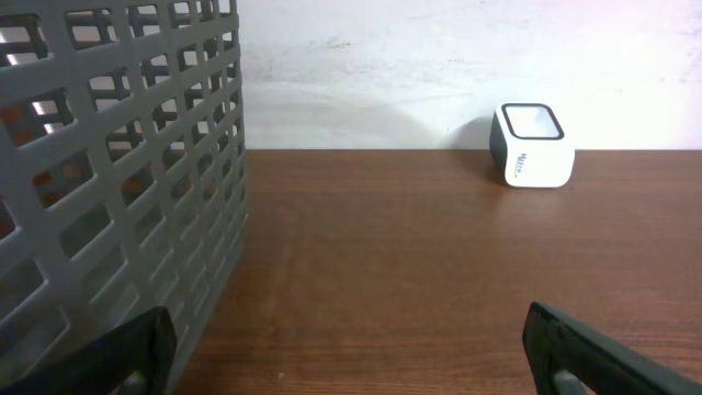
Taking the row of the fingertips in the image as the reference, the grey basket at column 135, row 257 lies above it.
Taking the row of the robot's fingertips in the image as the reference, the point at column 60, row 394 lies below it.
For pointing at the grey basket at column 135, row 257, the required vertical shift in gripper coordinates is down.
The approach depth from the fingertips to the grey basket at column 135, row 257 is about 7.4 cm.
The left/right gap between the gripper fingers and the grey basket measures 10.6 cm left.
